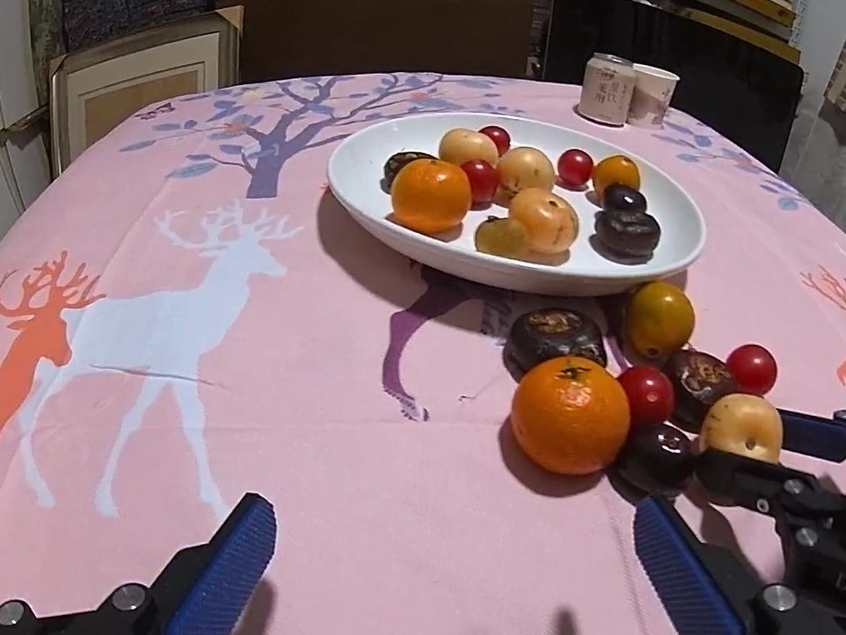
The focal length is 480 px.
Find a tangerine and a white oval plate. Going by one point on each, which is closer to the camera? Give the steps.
Tangerine: at (569, 407), depth: about 16.3 cm
White oval plate: at (355, 166), depth: about 30.4 cm
Comparison: 16.3 < 30.4
Closer to the camera: tangerine
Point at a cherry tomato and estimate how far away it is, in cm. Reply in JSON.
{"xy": [750, 362], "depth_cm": 21.0}
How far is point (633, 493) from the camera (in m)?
0.177
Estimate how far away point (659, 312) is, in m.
0.215
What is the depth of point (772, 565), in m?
0.155
